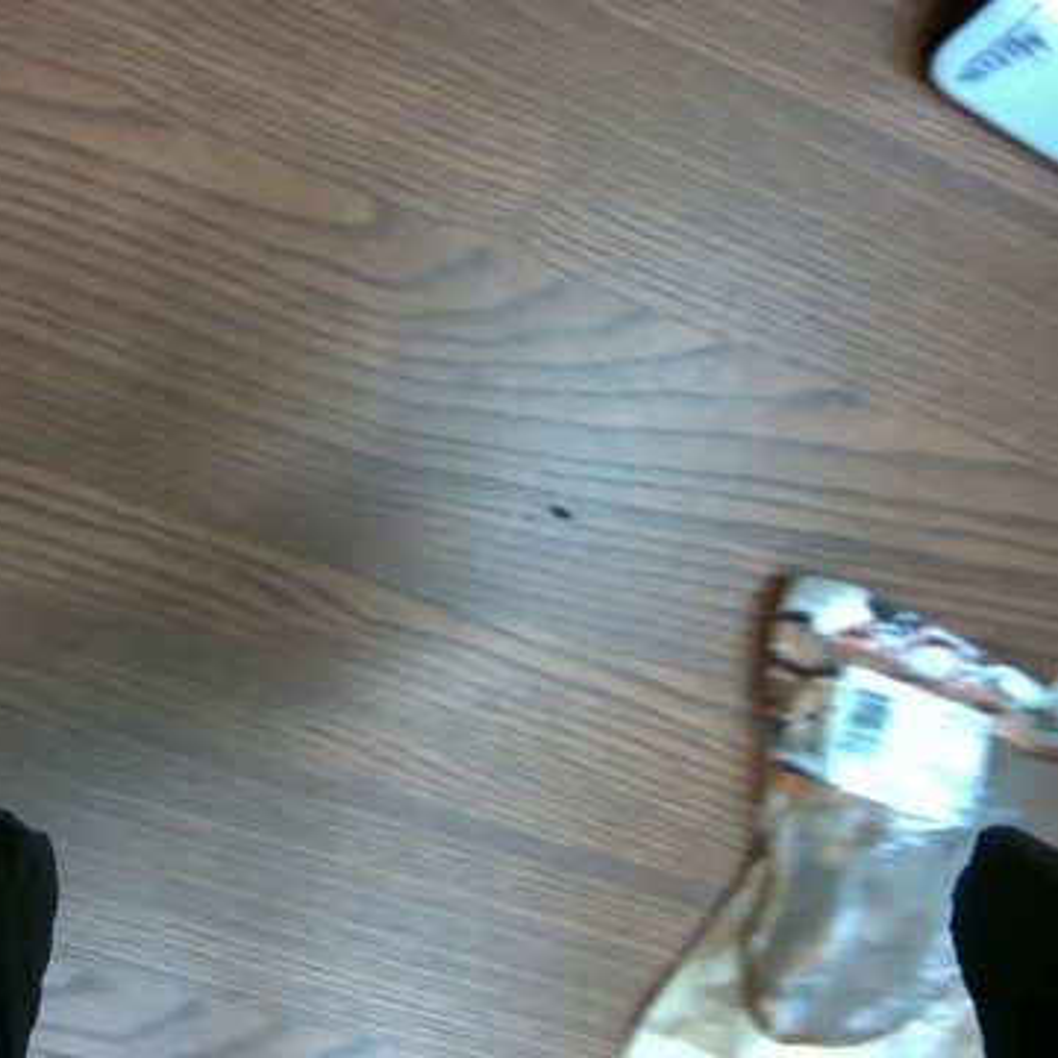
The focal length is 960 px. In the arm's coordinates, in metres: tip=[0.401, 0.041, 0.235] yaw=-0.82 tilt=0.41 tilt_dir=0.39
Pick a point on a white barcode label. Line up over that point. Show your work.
White barcode label: at (909, 739)
Spot straight below the gripper: (389, 578)
Gap right in the image ≈ 0.200 m
Gap up in the image ≈ -0.065 m
Image right, in the arm's axes = (cos(yaw), sin(yaw)) = (cos(-0.82), sin(-0.82)) = (0.682, -0.731)
Image up, in the arm's axes = (-sin(yaw), cos(yaw)) = (0.731, 0.682)
Move = gap right × image right + gap up × image up = 0.200 × (0.682, -0.731) + (-0.065) × (0.731, 0.682) = (0.089, -0.191) m
Goal = tip + move = (0.401, 0.041) + (0.089, -0.191) = (0.490, -0.150) m
Length of the move = √(0.089² + (-0.191)²) = 0.211 m
Already lined up (within 0.02 m)? 0.211 ≥ 0.02, so no
